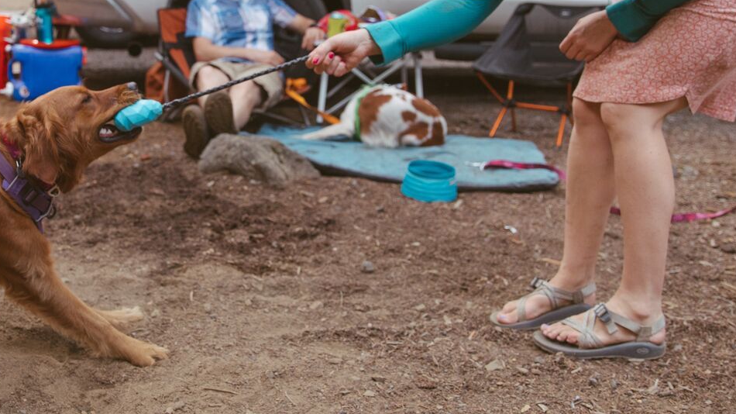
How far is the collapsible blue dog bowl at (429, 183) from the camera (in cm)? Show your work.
Opposite edges: (401, 182), (457, 182)
Actual size ≈ 29.6 cm
Size in pixels = 457 - 401 = 56 px
Focal length ≈ 870 px
Depth = focal length * actual size / size in pixels = 870 * 29.6 / 56 = 459.9 cm
